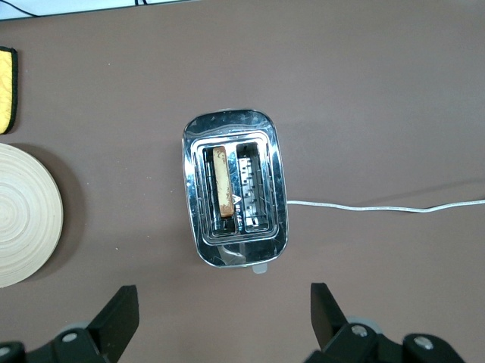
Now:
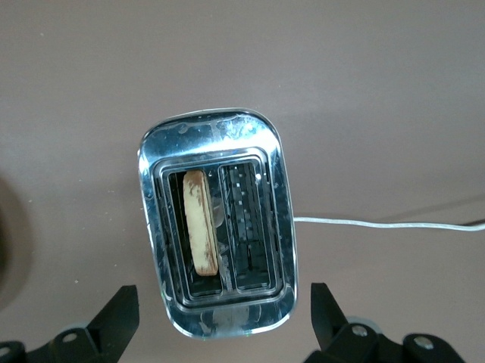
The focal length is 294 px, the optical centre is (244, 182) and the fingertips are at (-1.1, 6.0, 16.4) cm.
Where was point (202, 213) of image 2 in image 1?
[225, 168]
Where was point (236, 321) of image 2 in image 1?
[244, 254]
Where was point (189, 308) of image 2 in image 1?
[211, 243]
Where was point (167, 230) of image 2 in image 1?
[199, 187]
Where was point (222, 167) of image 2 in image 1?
[237, 145]
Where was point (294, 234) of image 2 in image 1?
[285, 196]
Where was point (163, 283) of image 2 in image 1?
[194, 225]
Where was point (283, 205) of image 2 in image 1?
[278, 171]
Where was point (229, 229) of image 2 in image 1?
[241, 189]
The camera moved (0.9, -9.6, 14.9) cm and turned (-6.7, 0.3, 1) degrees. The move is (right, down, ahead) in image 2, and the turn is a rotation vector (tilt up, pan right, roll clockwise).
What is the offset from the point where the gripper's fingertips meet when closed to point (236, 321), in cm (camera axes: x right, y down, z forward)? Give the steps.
Match in image 1: (244, 254)
Lens distortion: small
Without the rotation = (244, 254) rotated by (6.7, -0.3, -1) degrees = (243, 218)
Parallax in y = 218 - 321 = -103 px
Pixels from centre = 218 - 182 = 36 px
Depth = (focal length · move down - pixels from centre · move ahead) / parallax = (294 · (-9.6) - 36 · 14.9) / (-103) = (-2822.4 - 536.4) / (-103) = -3358.8 / (-103) = 32.6 cm
Right of the camera ≈ -0.9 cm
Down from the camera ≈ 15.6 cm
Offset = (right, down, depth) - fingertips = (-0.9, 15.6, 32.6) - (-1.1, 6.0, 16.4) = (0.2, 9.6, 16.2) cm
If I closed now, would that point be between the fingertips? no
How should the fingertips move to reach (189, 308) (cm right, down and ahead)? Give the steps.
Match in image 1: (211, 243)
Lens distortion: small
Without the rotation = (211, 243) rotated by (6.7, -0.3, -1) degrees = (211, 208)
Parallax in y = 208 - 308 = -100 px
Pixels from centre = 208 - 182 = 26 px
Depth = (focal length · move down - pixels from centre · move ahead) / parallax = (294 · (-9.6) - 26 · 14.9) / (-100) = (-2822.4 - 387.4) / (-100) = -3209.8 / (-100) = 32.1 cm
Right of the camera ≈ -6.1 cm
Down from the camera ≈ 13.9 cm
Offset = (right, down, depth) - fingertips = (-6.1, 13.9, 32.1) - (-1.1, 6.0, 16.4) = (-5.0, 7.9, 15.7) cm
If I closed now, would that point be between the fingertips? no
